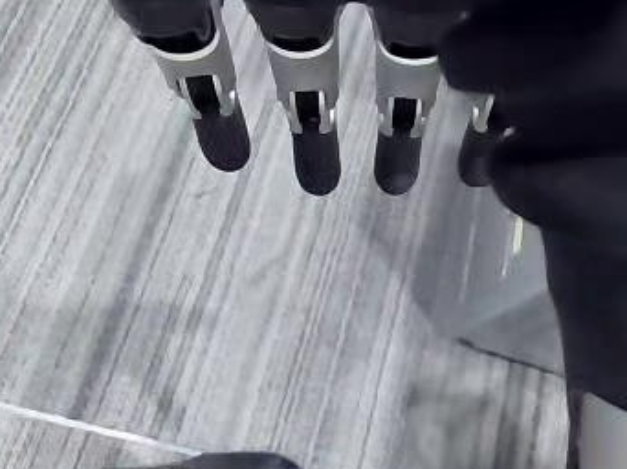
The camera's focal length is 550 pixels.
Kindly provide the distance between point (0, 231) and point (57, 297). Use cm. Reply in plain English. Just about 8.4 cm.
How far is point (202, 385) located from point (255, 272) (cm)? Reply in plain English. That's roughly 11.9 cm.
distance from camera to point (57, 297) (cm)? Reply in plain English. Maybe 56.5 cm.
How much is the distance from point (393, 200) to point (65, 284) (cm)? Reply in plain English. Close to 32.9 cm.
